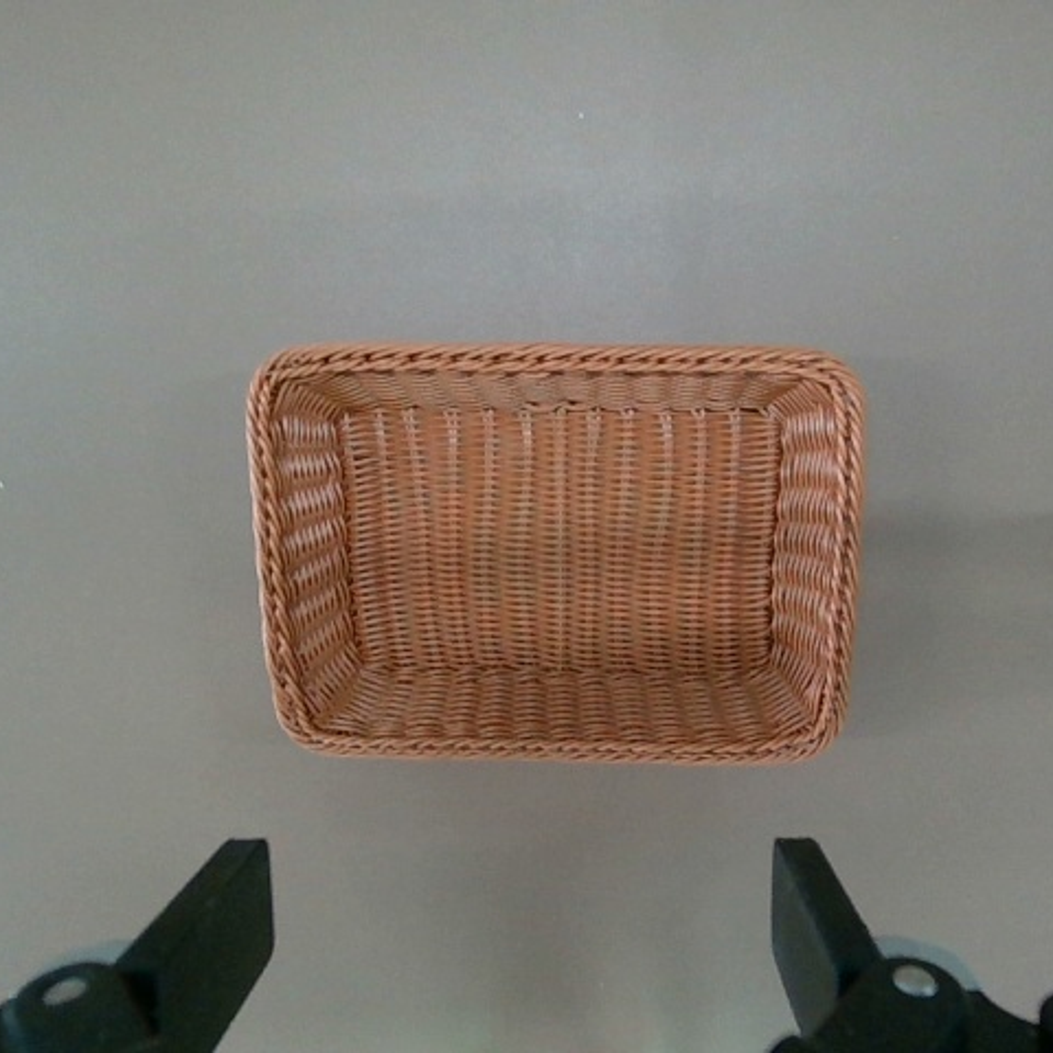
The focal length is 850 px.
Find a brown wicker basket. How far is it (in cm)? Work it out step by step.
Location: (834, 551)
Edges: (256, 549), (859, 555)
Span in pixels = √((859 - 256)² + (555 - 549)²) = 603 px
True span ≈ 34.3 cm
Distance from the camera = focal length × true span / span in pixels = 850 × 34.3 / 603 = 48.3 cm
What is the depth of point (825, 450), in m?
0.485
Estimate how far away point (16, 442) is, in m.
0.542
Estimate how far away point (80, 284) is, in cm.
52.2
